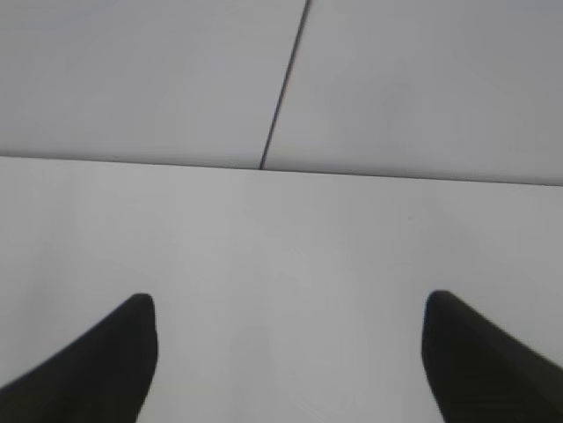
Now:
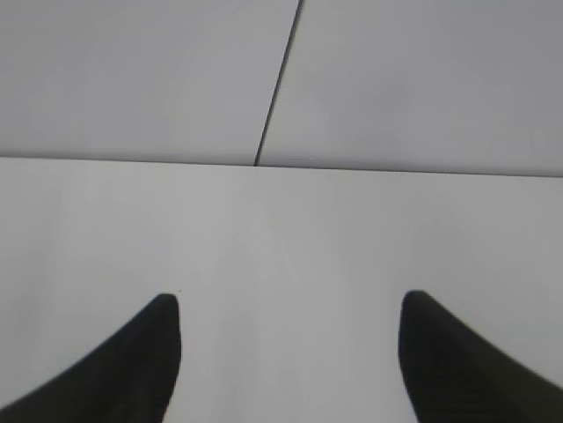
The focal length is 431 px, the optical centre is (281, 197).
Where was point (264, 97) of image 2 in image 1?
[270, 99]
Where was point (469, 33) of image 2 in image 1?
[480, 35]
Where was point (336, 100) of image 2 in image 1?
[343, 102]
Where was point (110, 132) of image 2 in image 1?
[114, 134]
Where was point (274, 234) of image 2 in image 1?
[279, 239]
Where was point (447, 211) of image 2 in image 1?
[456, 217]
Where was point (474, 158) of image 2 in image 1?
[484, 163]
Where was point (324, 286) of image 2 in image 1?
[329, 293]
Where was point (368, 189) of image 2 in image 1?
[375, 195]
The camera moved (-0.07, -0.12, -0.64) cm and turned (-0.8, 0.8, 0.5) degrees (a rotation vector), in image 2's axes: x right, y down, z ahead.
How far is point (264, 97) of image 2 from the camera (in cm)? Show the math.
Same point in image 1: (270, 99)
Lens distortion: small
With the camera's turn undone = (270, 99) rotated by (0.8, -0.8, -0.5) degrees = (263, 93)
Shift in y = 93 - 97 = -4 px, too small to triangulate
Depth ≈ 32.2 cm
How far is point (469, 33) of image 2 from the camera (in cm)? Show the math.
Same point in image 1: (480, 35)
Lens distortion: small
With the camera's turn undone = (480, 35) rotated by (0.8, -0.8, -0.5) degrees = (472, 27)
Shift in y = 27 - 33 = -6 px, too small to triangulate
Depth ≈ 30.0 cm
